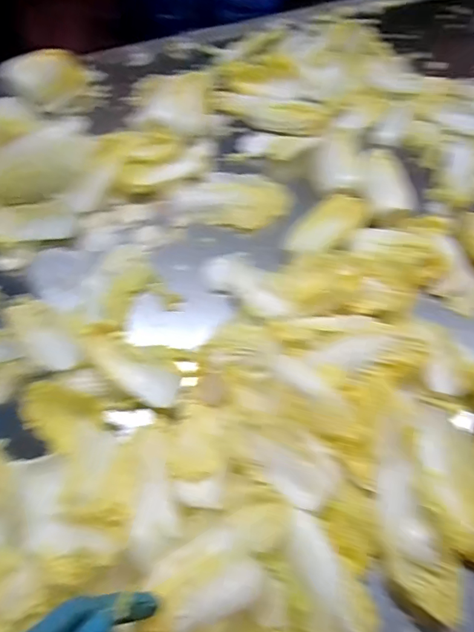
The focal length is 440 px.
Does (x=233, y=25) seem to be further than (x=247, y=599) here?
Yes

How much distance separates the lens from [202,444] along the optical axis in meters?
0.42

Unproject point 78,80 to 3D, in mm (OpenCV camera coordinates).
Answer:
(-281, -418, 778)

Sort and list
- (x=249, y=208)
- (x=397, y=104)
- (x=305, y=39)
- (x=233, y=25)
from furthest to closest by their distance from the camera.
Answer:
(x=233, y=25)
(x=305, y=39)
(x=397, y=104)
(x=249, y=208)

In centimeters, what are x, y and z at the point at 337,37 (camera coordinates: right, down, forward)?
(17.9, -49.5, 77.8)

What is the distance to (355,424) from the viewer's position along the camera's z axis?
42.0 cm

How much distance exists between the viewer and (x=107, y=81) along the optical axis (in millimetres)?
803

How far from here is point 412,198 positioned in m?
0.58

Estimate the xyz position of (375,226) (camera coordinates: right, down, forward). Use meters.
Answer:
(0.175, -0.113, 0.552)

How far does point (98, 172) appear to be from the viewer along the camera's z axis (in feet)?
2.02

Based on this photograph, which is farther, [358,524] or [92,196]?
[92,196]

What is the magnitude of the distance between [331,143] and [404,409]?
0.40 metres

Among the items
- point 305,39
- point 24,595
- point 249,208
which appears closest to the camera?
point 24,595

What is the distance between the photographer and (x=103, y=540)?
0.36 meters

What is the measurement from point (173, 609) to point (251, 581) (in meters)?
0.07

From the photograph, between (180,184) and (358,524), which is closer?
(358,524)

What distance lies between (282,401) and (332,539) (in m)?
0.13

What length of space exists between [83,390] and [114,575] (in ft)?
0.59

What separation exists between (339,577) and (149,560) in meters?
0.16

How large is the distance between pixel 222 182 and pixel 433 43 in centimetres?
52.6

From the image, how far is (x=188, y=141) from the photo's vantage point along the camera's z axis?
2.161ft

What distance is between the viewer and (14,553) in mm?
374

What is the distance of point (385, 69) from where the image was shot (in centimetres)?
70.6
